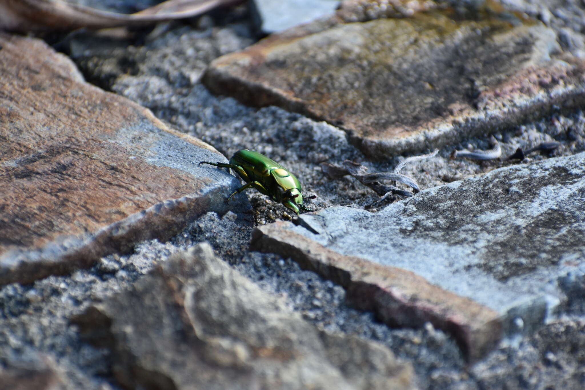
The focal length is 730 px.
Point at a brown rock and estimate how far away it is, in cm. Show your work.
Position in the image: (389, 289)
Edge pixels: (254, 231), (498, 338)
Apparent span = √((498 − 254)² + (338 − 231)²) = 266 px
Actual span ≈ 6.2 cm
Distance from the camera = focal length × actual span ÷ apparent span = 730 × 6.2 ÷ 266 = 17.0 cm
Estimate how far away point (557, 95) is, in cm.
24.8
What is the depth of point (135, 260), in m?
0.185
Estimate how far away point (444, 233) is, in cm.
18.9
